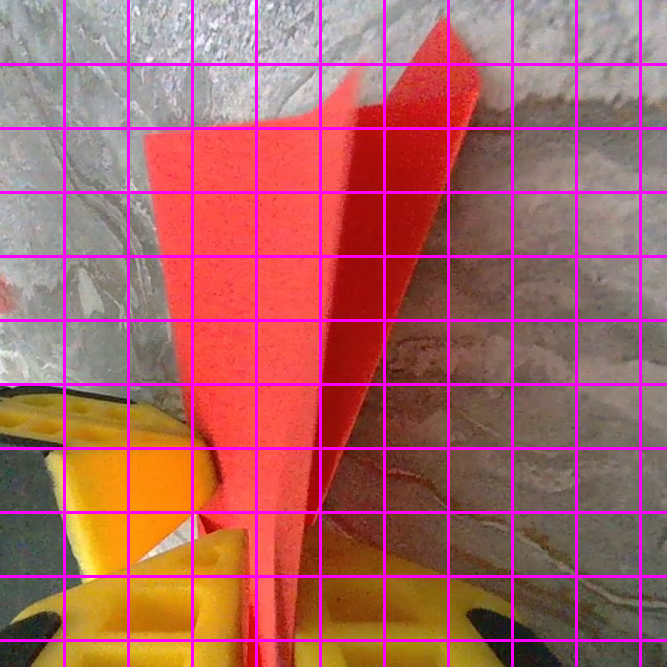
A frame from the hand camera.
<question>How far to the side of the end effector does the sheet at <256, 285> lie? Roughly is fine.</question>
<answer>left by 1 millimeter</answer>
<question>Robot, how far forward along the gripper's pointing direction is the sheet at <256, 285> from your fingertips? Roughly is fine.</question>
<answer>about 29 millimeters</answer>
